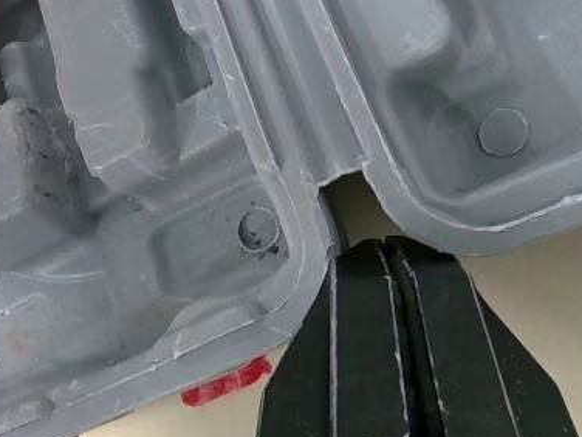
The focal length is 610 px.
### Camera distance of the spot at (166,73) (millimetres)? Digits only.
113

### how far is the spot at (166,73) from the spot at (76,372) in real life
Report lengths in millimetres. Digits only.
57

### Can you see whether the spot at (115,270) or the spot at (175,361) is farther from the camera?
spot at (115,270)

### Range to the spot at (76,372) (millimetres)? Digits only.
112

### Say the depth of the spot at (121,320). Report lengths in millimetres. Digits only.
119

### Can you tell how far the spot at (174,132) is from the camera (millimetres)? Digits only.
112

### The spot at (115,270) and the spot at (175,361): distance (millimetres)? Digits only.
31

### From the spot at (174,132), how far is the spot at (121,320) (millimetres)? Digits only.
38

